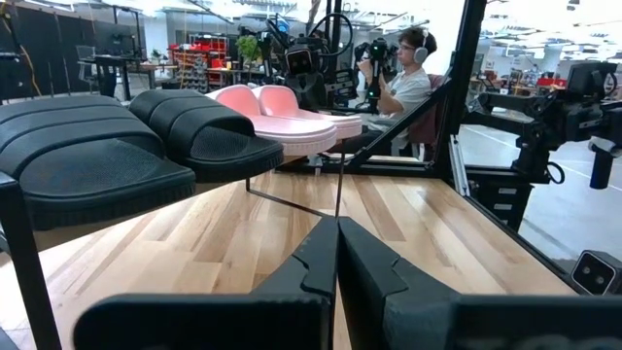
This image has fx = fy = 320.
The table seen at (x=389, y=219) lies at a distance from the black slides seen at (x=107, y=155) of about 463 mm.
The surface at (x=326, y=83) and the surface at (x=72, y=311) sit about 507 mm from each other.
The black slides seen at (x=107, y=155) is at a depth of 201 mm.
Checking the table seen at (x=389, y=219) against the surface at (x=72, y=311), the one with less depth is the surface at (x=72, y=311).
